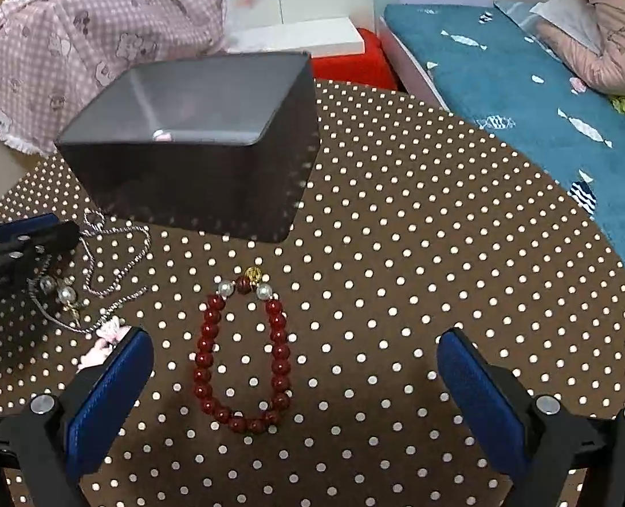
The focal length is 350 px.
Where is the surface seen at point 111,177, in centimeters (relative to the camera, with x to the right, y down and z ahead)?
(-11.7, -4.4, 17.9)

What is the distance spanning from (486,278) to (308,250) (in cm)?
9.6

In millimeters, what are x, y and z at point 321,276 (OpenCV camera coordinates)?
(5, 12, 180)

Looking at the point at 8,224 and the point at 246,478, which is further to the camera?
the point at 8,224

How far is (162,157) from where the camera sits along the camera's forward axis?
15.4 centimetres

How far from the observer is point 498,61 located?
2.773 ft

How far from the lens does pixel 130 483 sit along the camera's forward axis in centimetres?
12.1

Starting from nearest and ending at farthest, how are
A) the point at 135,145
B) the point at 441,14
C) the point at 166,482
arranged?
the point at 166,482, the point at 135,145, the point at 441,14

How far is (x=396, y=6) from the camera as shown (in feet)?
3.663

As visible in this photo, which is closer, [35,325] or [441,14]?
[35,325]

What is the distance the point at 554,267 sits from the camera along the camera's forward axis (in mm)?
165

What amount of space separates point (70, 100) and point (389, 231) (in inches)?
31.68

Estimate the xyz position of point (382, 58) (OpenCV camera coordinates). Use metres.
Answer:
(0.251, -0.668, 1.070)

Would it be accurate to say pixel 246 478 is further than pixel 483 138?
No

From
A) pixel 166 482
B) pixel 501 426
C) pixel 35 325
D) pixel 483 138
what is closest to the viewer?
pixel 501 426

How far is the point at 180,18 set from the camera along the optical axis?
831 mm

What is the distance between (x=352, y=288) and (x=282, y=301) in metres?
0.035

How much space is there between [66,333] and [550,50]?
1.460m

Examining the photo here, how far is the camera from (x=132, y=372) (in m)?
0.091

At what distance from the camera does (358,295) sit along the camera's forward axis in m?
0.171

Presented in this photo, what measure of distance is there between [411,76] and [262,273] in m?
1.016

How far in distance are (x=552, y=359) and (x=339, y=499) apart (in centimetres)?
11.7

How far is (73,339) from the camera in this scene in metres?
0.167
